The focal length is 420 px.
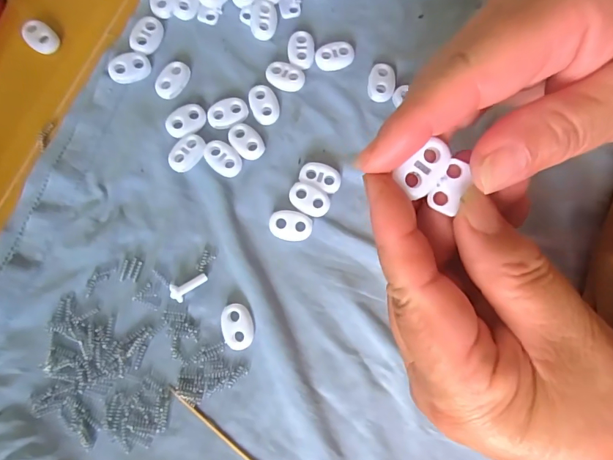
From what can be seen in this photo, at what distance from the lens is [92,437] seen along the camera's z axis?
0.199 metres

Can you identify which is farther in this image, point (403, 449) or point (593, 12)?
point (403, 449)

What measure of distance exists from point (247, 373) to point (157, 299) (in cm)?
5.9

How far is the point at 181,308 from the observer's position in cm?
21.1

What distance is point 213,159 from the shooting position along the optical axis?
0.727 feet

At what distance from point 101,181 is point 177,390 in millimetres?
117

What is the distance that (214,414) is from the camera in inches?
7.98

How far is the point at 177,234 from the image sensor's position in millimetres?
218

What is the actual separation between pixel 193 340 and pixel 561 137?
178 millimetres

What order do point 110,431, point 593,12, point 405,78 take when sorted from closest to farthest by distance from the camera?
1. point 593,12
2. point 110,431
3. point 405,78

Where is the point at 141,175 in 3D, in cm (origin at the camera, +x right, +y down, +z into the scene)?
(-8.9, -2.9, 22.5)

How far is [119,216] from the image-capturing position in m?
0.220

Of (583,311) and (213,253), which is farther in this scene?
(213,253)

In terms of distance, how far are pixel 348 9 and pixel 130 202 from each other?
0.552 ft

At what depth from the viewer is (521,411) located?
11.8cm

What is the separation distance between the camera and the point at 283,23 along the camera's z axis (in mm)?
243

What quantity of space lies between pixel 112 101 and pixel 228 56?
0.070 m

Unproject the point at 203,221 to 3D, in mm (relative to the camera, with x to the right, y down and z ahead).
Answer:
(-55, -4, 220)

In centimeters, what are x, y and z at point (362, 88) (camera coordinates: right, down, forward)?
(3.2, -8.1, 23.7)

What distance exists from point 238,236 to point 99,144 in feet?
0.308

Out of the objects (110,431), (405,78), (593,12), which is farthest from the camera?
(405,78)

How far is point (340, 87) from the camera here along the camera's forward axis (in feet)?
0.776

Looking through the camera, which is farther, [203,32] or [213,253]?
[203,32]
